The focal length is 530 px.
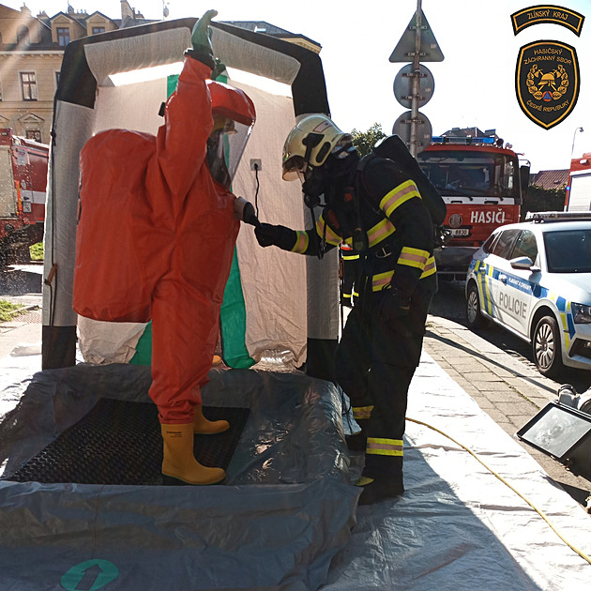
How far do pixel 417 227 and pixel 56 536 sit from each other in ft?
6.88

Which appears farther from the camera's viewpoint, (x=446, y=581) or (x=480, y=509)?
(x=480, y=509)

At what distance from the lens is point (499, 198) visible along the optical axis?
386 inches

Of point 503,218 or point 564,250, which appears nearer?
point 564,250

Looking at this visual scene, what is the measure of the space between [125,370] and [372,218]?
215 cm

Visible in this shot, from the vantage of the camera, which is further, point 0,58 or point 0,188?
point 0,58

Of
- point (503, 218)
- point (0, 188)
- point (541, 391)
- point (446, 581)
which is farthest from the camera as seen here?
point (0, 188)

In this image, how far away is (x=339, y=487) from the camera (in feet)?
7.49

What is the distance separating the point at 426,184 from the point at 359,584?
1934 millimetres

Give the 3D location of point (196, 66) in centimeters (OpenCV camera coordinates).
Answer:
(-41, -96, 224)

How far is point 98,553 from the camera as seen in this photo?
2.19m

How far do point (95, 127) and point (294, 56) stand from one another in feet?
5.26

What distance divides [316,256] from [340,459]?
4.52 feet

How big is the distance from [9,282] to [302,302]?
8.94 meters

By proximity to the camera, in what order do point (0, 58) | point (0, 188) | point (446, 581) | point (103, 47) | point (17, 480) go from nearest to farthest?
point (446, 581) → point (17, 480) → point (103, 47) → point (0, 188) → point (0, 58)

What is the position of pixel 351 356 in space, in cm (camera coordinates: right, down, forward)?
(33, 36, 313)

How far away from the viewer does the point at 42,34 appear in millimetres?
32000

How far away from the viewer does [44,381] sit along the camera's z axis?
3.46m

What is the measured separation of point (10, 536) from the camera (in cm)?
221

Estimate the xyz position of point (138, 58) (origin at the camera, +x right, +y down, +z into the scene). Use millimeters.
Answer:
(-1014, -1528, 3441)

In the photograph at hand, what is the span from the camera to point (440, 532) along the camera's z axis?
97.4 inches

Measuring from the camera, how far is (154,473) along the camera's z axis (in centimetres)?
287

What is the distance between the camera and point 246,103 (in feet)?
8.79
